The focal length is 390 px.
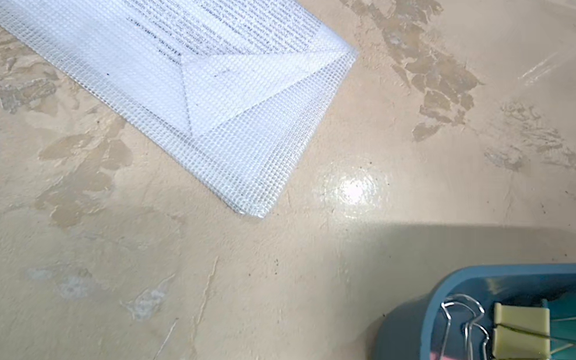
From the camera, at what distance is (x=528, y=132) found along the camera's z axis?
377mm

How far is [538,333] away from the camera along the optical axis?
10.00 inches

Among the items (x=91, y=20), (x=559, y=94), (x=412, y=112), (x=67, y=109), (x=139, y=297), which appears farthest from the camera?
(x=559, y=94)

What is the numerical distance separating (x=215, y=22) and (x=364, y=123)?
0.130 m

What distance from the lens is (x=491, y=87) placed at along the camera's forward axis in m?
0.382

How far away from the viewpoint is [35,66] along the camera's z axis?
22.8cm

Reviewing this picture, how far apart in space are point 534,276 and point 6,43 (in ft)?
1.077

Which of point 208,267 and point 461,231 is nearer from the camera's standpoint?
point 208,267

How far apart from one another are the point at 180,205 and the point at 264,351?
0.091 meters

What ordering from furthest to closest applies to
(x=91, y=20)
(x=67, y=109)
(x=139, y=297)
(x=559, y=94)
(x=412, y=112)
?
1. (x=559, y=94)
2. (x=412, y=112)
3. (x=91, y=20)
4. (x=67, y=109)
5. (x=139, y=297)

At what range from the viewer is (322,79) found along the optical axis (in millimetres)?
292

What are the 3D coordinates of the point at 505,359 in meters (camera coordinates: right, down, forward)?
(0.142, 0.110, 0.259)

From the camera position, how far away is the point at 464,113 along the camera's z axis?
352mm

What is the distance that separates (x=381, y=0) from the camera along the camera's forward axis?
36.8 centimetres

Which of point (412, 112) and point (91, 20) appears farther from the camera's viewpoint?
point (412, 112)

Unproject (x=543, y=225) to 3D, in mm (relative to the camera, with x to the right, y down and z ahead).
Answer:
(216, 36, 336)

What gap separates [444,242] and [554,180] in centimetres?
15.6

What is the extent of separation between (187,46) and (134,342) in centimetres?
17.5

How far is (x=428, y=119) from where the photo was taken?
33.2cm

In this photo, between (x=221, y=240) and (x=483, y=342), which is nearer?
(x=221, y=240)

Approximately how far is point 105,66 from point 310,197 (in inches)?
5.94

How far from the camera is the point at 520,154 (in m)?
0.361

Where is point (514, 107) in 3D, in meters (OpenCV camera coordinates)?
(0.219, -0.066, 0.383)
